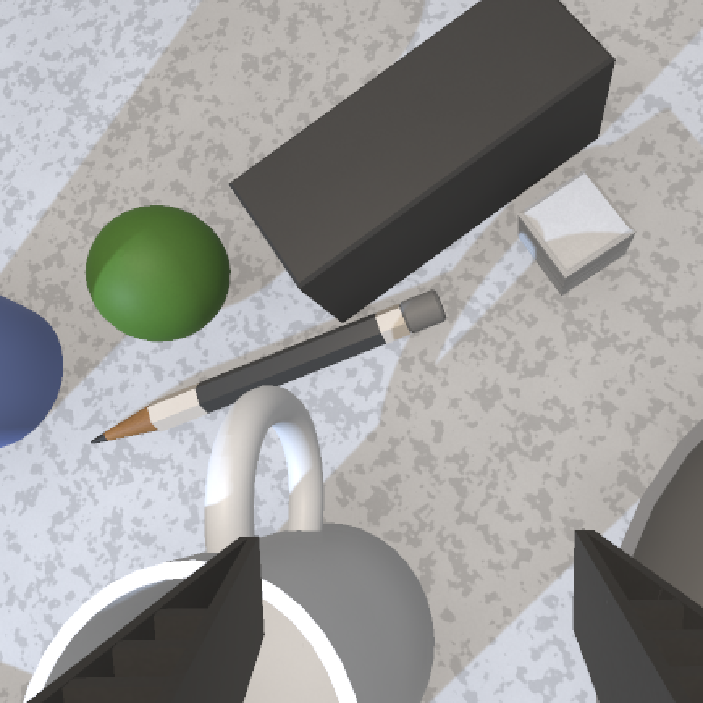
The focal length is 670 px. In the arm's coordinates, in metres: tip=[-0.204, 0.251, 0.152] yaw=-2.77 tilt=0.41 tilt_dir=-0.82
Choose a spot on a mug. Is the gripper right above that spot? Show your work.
Mug: pixel (301, 577)
Spot straight below the gripper: (465, 531)
Gap right in the image: about -0.025 m
Gap up in the image: about -0.002 m
Image right, in the arm's axes = (cos(yaw), sin(yaw)) = (cos(-2.77), sin(-2.77)) = (-0.932, -0.363)
Image up, in the arm's axes = (-sin(yaw), cos(yaw)) = (0.363, -0.932)
Move = gap right * image right + gap up * image up = -0.025 * (-0.932, -0.363) + (-0.002) * (0.363, -0.932) = (0.023, 0.011) m
Target = tip + move = (-0.204, 0.251) + (0.023, 0.011) = (-0.181, 0.262) m
Distance to move = sqrt(0.023^2 + 0.011^2) = 0.025 m
Lined up (within 0.02 m)? 0.025 >= 0.02, so no
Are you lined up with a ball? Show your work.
Ball: pixel (157, 273)
Spot straight below the gripper: (465, 531)
Gap right in the image: about -0.082 m
Gap up in the image: about 0.074 m
Image right, in the arm's axes = (cos(yaw), sin(yaw)) = (cos(-2.77), sin(-2.77)) = (-0.932, -0.363)
Image up, in the arm's axes = (-sin(yaw), cos(yaw)) = (0.363, -0.932)
Move = gap right * image right + gap up * image up = -0.082 * (-0.932, -0.363) + 0.074 * (0.363, -0.932) = (0.103, -0.039) m
Target = tip + move = (-0.204, 0.251) + (0.103, -0.039) = (-0.101, 0.212) m
Distance to move = sqrt(0.103^2 + (-0.039)^2) = 0.110 m
Lined up (within 0.02 m)? 0.110 >= 0.02, so no
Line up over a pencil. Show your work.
Pencil: pixel (283, 366)
Spot straight below the gripper: (465, 531)
Gap right in the image: about -0.054 m
Gap up in the image: about 0.051 m
Image right, in the arm's axes = (cos(yaw), sin(yaw)) = (cos(-2.77), sin(-2.77)) = (-0.932, -0.363)
Image up, in the arm's axes = (-sin(yaw), cos(yaw)) = (0.363, -0.932)
Move = gap right * image right + gap up * image up = -0.054 * (-0.932, -0.363) + 0.051 * (0.363, -0.932) = (0.069, -0.028) m
Target = tip + move = (-0.204, 0.251) + (0.069, -0.028) = (-0.135, 0.223) m
Distance to move = sqrt(0.069^2 + (-0.028)^2) = 0.074 m
Lined up already (within 0.02 m)? 0.074 >= 0.02, so no
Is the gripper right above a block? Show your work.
Block: pixel (574, 231)
Spot straight below the gripper: (465, 531)
Gap right in the image: about 0.036 m
Gap up in the image: about 0.084 m
Image right, in the arm's axes = (cos(yaw), sin(yaw)) = (cos(-2.77), sin(-2.77)) = (-0.932, -0.363)
Image up, in the arm's axes = (-sin(yaw), cos(yaw)) = (0.363, -0.932)
Move = gap right * image right + gap up * image up = 0.036 * (-0.932, -0.363) + 0.084 * (0.363, -0.932) = (-0.003, -0.091) m
Target = tip + move = (-0.204, 0.251) + (-0.003, -0.091) = (-0.207, 0.160) m
Distance to move = sqrt((-0.003)^2 + (-0.091)^2) = 0.091 m
Lined up (within 0.02 m)? 0.091 >= 0.02, so no
